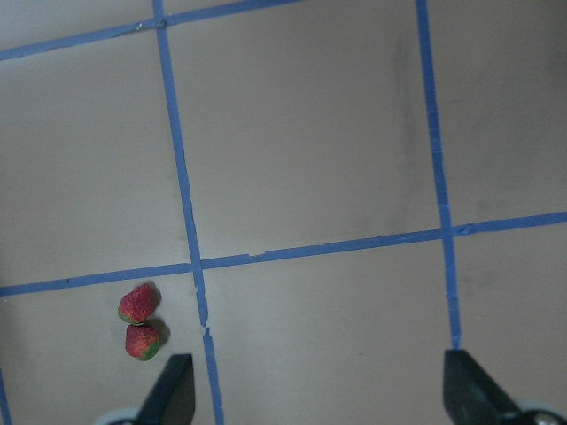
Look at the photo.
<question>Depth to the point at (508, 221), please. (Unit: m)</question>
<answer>Looks like 0.380 metres.</answer>
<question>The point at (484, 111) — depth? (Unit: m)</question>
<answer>Roughly 0.374 metres from the viewpoint.</answer>
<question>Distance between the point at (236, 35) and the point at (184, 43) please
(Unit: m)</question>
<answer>They're about 0.050 metres apart.</answer>
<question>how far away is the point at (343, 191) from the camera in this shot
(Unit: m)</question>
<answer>0.391 metres from the camera.</answer>
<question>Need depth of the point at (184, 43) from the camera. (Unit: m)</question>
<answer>Close to 0.394 metres.</answer>
